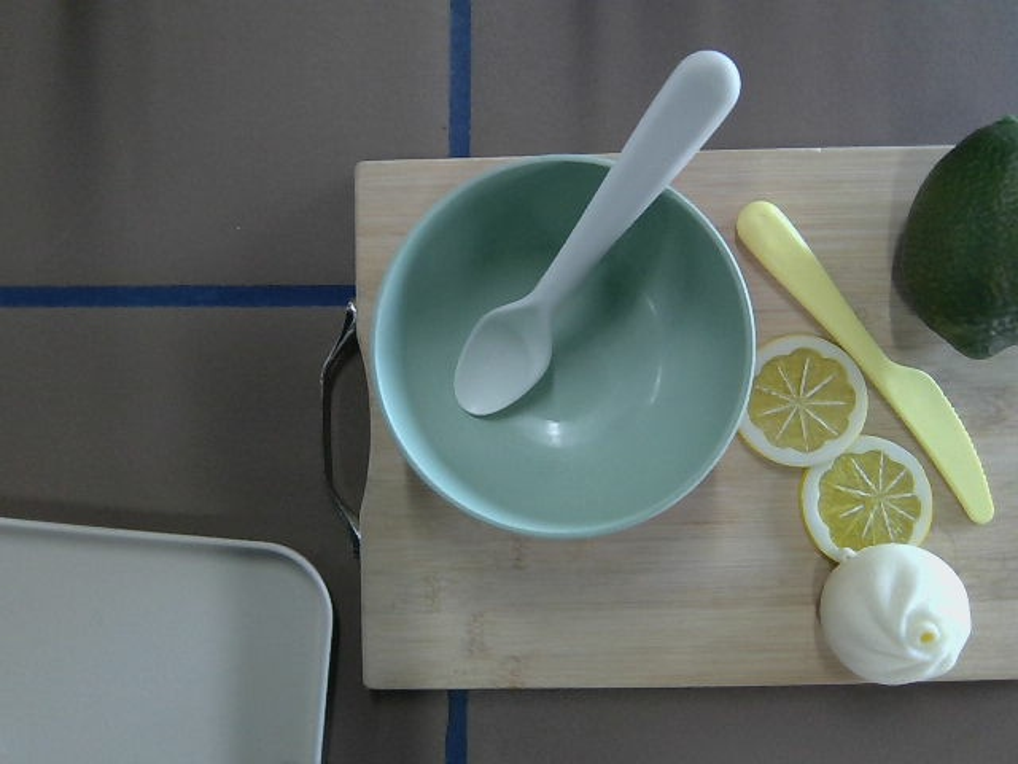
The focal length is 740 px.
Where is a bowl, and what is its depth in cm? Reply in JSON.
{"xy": [637, 432], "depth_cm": 29.2}
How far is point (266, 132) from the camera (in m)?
0.35
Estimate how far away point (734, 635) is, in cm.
32.6
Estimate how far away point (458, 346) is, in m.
0.30
